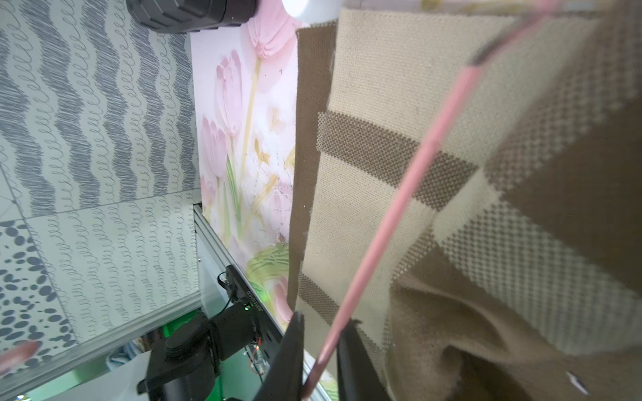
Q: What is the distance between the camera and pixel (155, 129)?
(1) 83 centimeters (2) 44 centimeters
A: (2)
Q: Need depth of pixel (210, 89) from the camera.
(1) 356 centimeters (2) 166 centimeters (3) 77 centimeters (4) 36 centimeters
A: (4)
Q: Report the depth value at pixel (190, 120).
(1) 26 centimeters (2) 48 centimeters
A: (2)
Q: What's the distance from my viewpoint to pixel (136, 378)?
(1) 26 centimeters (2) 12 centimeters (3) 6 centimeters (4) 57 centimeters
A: (1)
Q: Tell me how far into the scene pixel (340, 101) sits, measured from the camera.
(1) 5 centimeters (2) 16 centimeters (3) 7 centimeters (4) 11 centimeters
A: (2)
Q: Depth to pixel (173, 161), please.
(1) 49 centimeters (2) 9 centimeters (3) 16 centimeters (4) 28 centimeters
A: (1)
